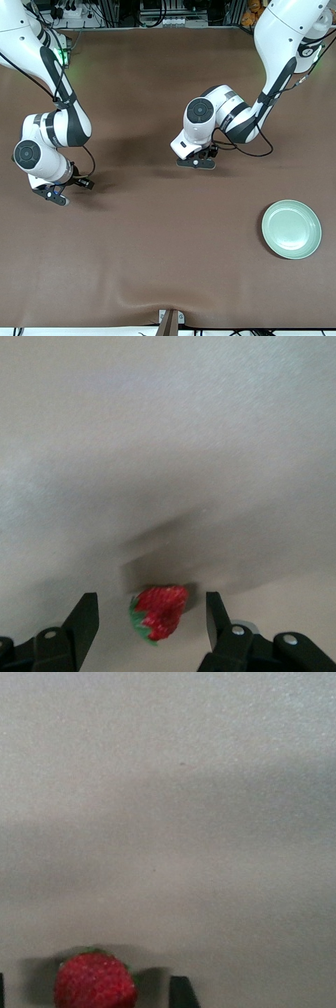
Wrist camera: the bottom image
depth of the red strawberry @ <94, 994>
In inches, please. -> 5.2 in
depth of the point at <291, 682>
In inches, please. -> 5.8 in
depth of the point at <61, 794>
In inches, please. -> 5.7 in
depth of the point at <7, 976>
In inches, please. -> 6.0 in
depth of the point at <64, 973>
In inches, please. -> 5.5 in
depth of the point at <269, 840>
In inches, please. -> 6.1 in
